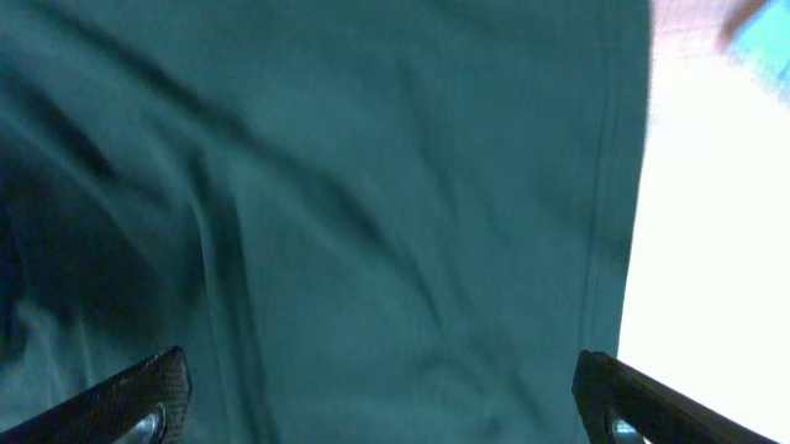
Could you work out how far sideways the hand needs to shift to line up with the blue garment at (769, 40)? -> Around 15.1cm right.
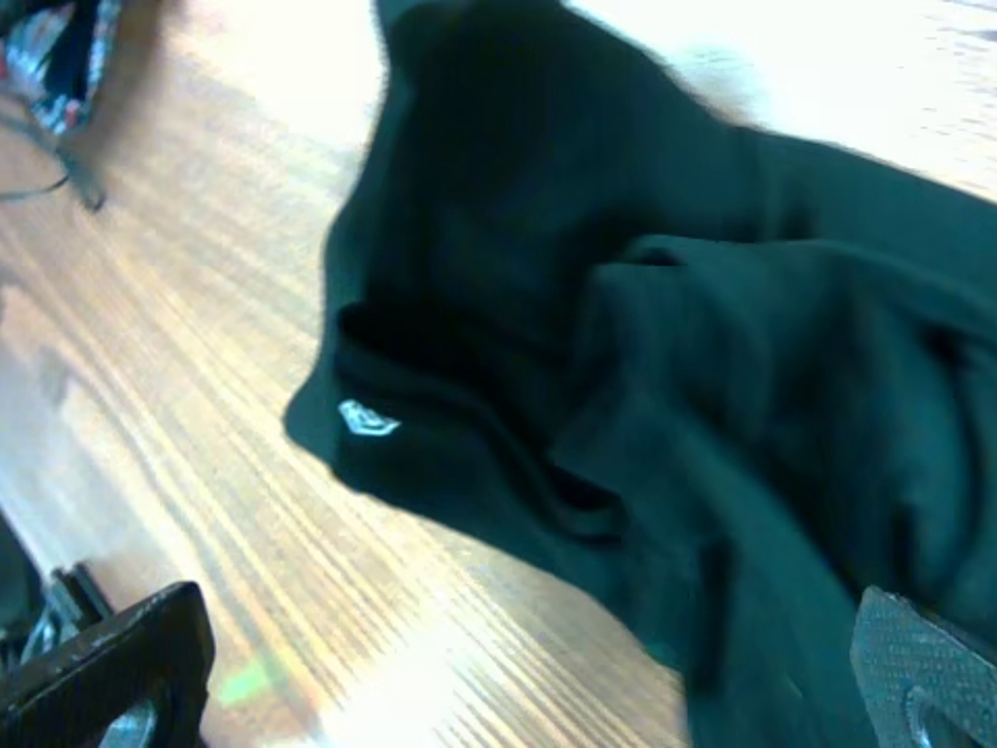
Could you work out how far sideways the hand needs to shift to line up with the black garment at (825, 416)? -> Around 7.1cm right.
